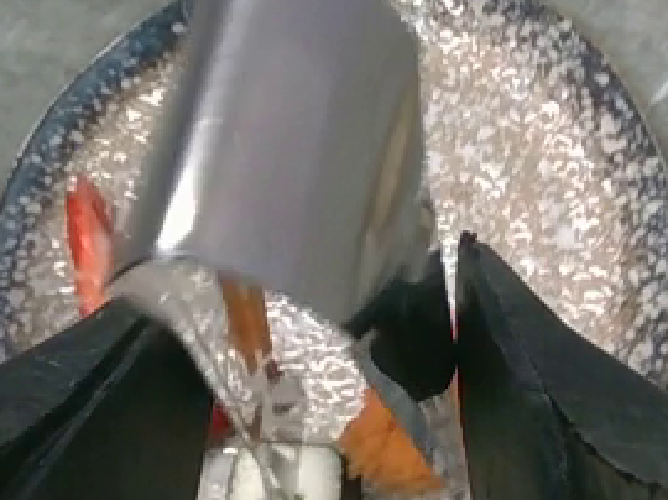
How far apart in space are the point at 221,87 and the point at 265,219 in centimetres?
1.6

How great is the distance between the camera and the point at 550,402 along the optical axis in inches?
3.41

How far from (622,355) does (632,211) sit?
5.2 centimetres

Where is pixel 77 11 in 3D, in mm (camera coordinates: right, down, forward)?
(-122, -114, 459)

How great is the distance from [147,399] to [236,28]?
1.64 inches

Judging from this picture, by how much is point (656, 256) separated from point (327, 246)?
25.4cm

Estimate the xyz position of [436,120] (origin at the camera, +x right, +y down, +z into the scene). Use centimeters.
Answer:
(4.1, -5.2, 38.4)

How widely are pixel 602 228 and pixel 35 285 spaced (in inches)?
8.94

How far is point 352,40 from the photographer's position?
0.114m

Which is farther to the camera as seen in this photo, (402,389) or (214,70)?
(402,389)

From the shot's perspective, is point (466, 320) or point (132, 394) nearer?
point (132, 394)

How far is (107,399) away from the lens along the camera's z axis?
0.301 ft

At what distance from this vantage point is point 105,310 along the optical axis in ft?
0.380

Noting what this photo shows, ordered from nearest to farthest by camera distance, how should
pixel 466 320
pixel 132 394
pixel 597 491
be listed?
pixel 597 491, pixel 132 394, pixel 466 320

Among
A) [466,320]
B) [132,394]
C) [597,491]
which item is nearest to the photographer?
[597,491]

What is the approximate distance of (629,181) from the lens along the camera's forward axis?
1.147 ft

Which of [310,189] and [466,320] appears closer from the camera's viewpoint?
[310,189]

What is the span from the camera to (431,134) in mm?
383

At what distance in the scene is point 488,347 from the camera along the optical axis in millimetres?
107

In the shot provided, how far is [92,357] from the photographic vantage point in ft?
0.325

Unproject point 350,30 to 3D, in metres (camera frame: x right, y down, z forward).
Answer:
(0.002, -0.026, 0.114)

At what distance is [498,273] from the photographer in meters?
0.128

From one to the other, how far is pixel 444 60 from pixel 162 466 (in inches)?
11.94
